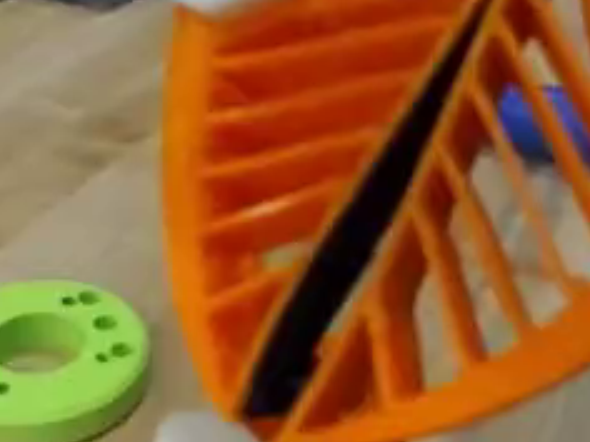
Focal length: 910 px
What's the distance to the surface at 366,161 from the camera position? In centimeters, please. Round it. About 14 cm.
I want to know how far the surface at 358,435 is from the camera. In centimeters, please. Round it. 13 cm or so.
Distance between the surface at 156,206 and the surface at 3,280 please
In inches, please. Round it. Roughly 4 in.
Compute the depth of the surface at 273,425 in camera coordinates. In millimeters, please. Close to 148 mm.
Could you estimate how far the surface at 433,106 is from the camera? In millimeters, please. Somewhere near 138 mm.
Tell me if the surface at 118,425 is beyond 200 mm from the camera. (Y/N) Y.
